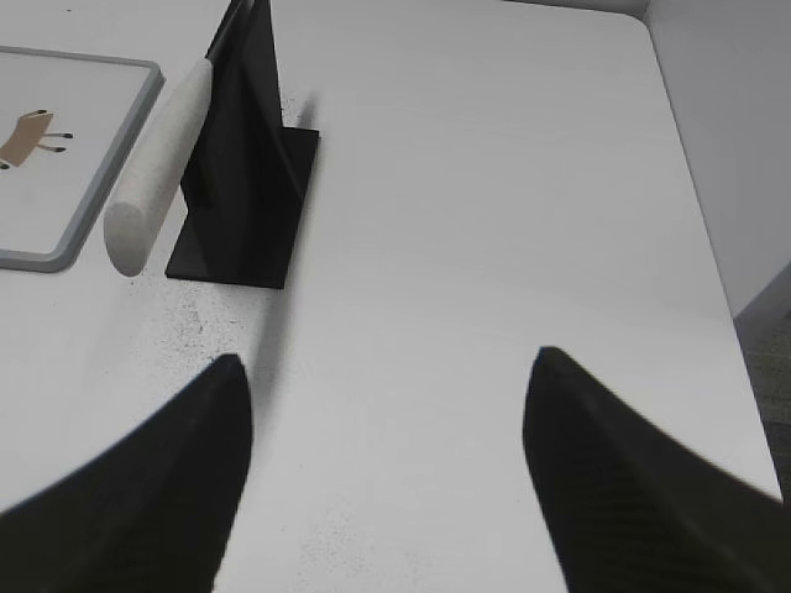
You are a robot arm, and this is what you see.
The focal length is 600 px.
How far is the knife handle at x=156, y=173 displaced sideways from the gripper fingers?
0.097 m left.
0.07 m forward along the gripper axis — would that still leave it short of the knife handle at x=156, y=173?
Yep.
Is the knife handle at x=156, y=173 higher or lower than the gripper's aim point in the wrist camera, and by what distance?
0.005 m up.
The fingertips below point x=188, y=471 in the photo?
Nope.
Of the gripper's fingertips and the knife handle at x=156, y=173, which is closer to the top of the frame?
The knife handle at x=156, y=173.
